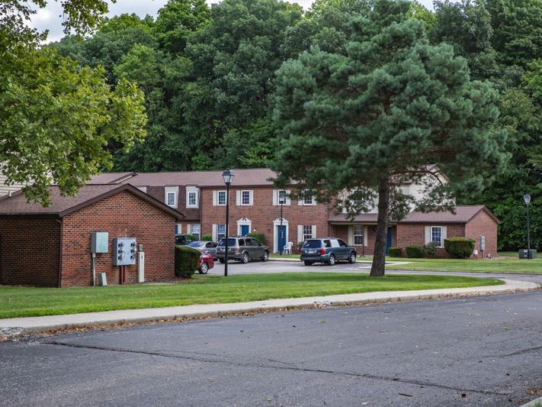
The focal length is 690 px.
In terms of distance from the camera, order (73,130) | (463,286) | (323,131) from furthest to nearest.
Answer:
(323,131) → (463,286) → (73,130)

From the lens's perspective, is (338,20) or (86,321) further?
(338,20)

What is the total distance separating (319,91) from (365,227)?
2776cm

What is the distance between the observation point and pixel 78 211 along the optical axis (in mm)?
25554

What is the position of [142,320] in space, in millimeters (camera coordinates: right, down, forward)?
(-2606, 2374, 14076)

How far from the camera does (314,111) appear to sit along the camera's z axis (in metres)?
28.5

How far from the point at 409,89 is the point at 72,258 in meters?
14.3

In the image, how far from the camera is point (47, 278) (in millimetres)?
25162

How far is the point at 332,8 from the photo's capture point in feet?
245

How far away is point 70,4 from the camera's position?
2112cm

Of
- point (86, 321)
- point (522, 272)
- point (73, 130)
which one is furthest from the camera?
point (522, 272)

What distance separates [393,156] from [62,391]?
21.4 metres

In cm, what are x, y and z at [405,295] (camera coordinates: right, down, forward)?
(406, 279, 2084)

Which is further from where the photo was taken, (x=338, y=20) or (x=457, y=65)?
(x=338, y=20)

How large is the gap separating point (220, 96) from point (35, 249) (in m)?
50.9

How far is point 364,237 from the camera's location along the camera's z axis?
56243 millimetres

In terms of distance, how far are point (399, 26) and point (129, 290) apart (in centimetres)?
1596

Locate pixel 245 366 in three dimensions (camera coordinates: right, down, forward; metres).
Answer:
(-0.34, 2.14, 9.04)

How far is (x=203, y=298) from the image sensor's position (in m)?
18.1

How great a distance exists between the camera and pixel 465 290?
78.1ft

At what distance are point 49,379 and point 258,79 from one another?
69.2 meters

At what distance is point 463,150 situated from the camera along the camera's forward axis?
28066 millimetres
